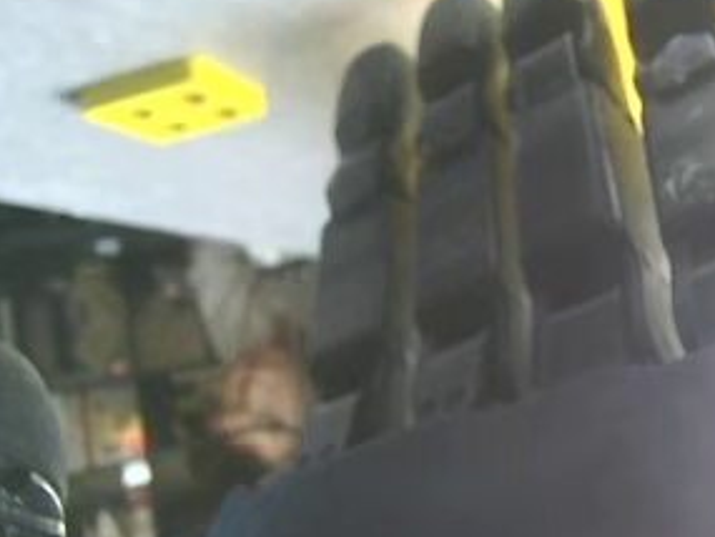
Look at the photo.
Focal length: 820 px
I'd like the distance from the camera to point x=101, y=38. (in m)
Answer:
About 0.217m.
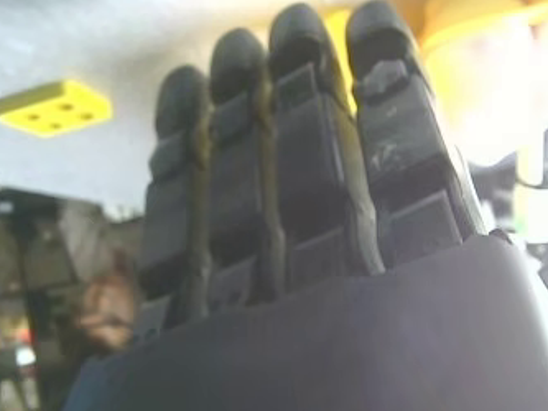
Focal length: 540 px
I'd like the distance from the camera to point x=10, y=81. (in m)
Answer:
About 0.220m.
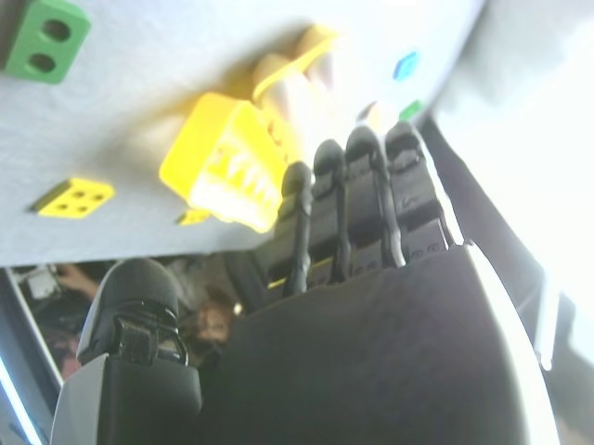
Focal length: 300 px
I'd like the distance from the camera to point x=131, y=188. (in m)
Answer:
About 0.283m.
